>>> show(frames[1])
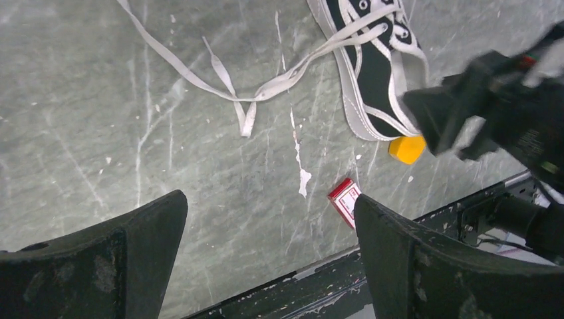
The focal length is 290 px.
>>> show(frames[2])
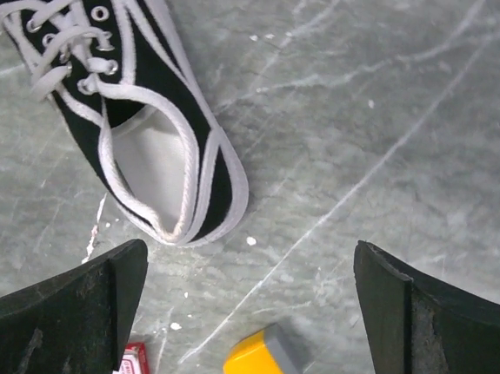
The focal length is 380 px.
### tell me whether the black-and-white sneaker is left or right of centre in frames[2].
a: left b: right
a

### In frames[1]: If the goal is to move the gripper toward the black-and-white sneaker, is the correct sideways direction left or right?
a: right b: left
a

